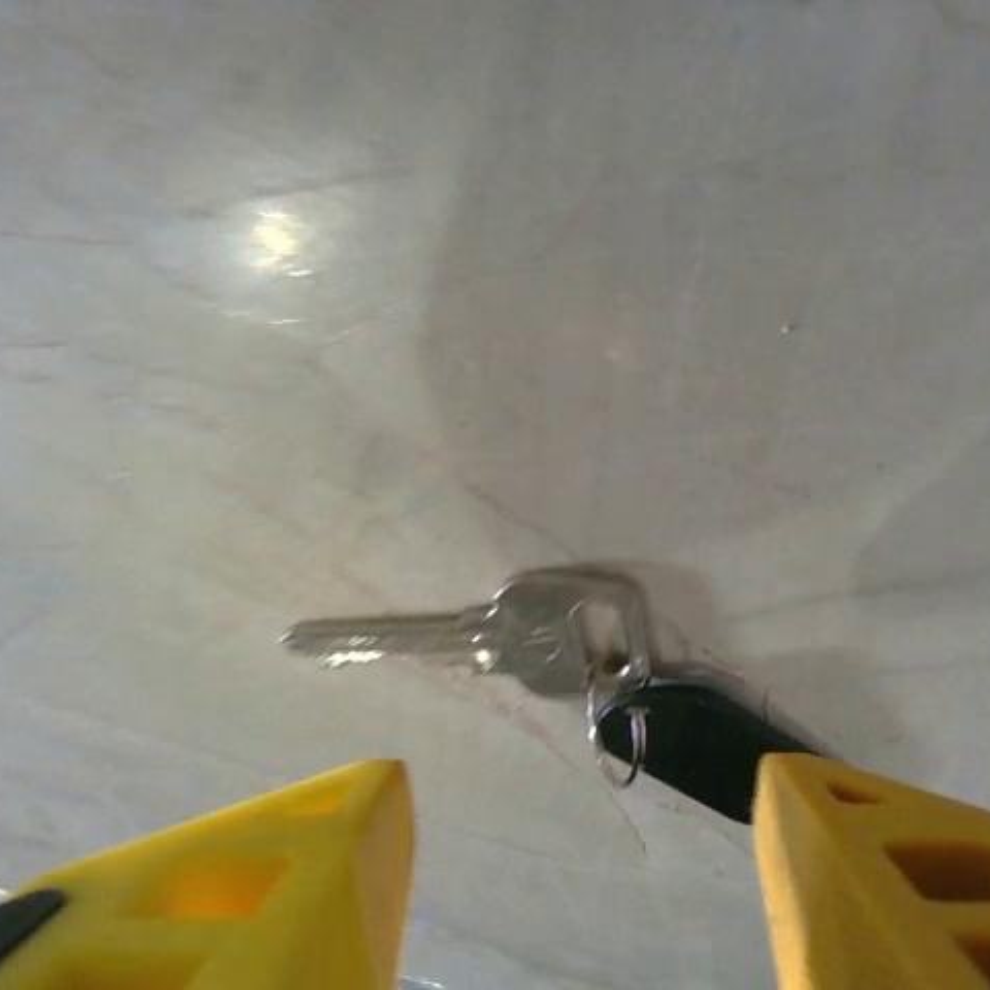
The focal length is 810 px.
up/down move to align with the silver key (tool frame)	up by 0.5 cm
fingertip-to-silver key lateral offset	left by 0.7 cm
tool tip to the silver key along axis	2.6 cm
